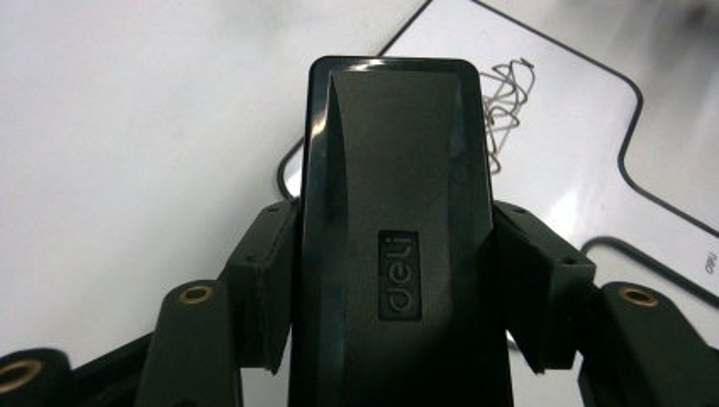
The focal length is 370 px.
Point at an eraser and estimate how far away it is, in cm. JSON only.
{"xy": [394, 236], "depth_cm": 8.0}
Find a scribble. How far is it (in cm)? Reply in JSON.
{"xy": [499, 94], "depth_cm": 23.4}
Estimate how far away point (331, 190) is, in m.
0.083
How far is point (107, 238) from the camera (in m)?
0.182
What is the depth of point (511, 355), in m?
0.174
